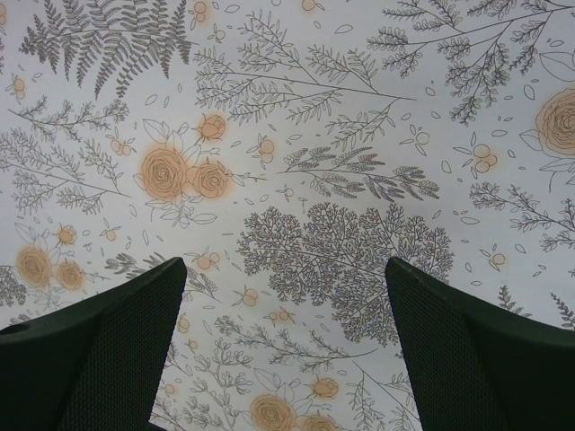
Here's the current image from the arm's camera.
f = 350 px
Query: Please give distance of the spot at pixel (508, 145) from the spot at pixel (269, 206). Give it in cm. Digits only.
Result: 16.2
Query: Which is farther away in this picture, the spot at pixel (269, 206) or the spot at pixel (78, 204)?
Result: spot at pixel (78, 204)
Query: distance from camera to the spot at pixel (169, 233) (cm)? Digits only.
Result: 28.8
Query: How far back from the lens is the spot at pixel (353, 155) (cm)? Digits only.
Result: 24.2
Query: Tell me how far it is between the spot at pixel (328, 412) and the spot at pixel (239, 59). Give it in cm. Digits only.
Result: 27.9
